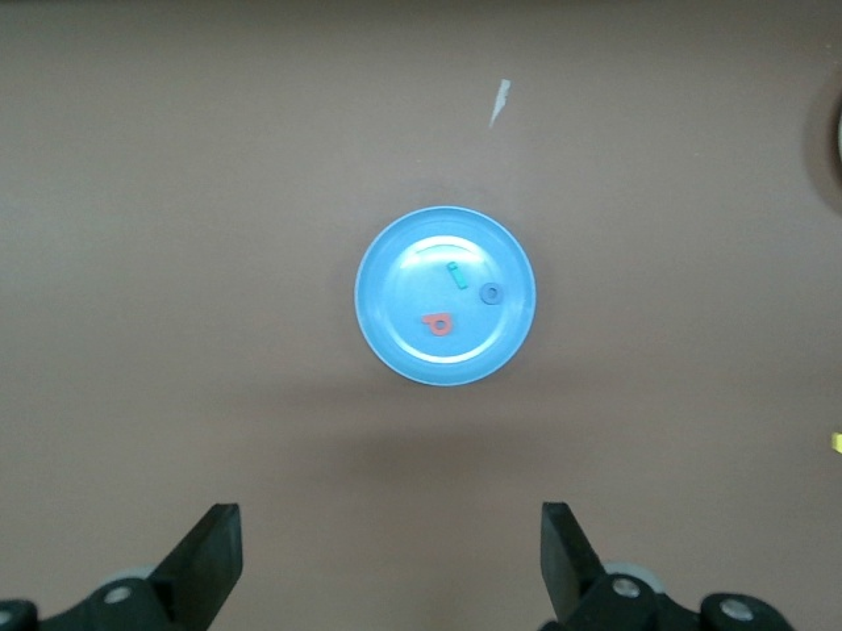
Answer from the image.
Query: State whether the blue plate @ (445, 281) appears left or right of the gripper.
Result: right
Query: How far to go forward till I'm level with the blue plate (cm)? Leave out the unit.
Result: 42.1
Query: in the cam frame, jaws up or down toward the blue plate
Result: up
